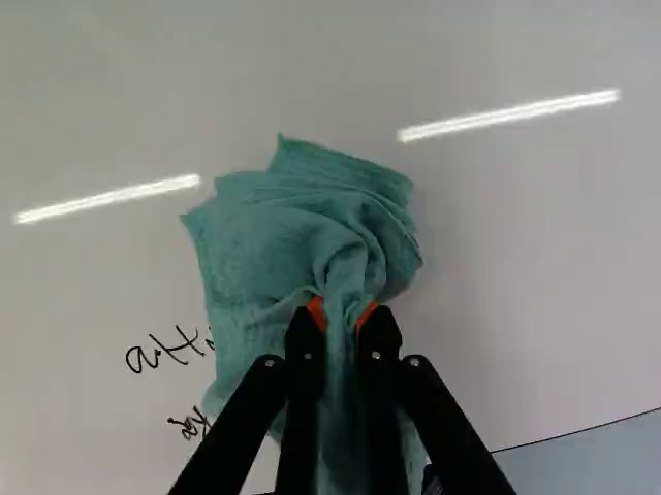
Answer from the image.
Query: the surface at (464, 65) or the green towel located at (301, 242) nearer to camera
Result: I'd say the green towel located at (301, 242).
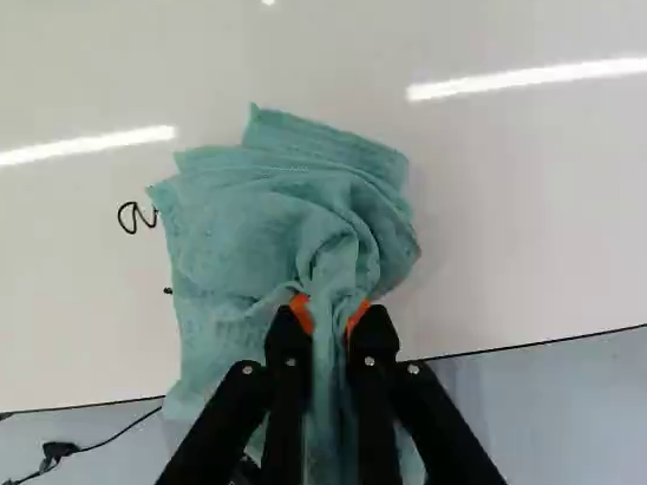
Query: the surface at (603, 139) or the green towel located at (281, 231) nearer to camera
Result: I'd say the green towel located at (281, 231).
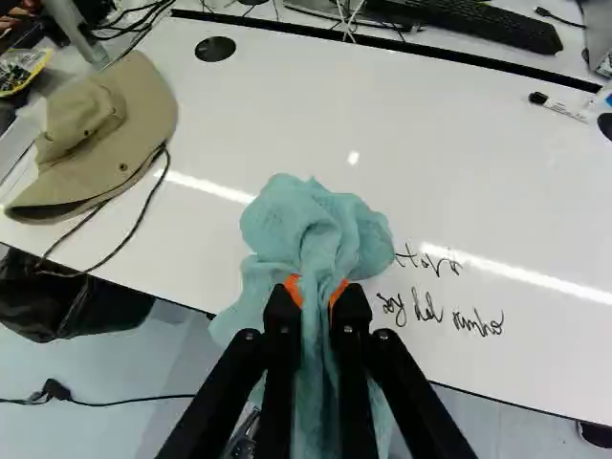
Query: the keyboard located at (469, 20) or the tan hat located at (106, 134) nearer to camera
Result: I'd say the tan hat.
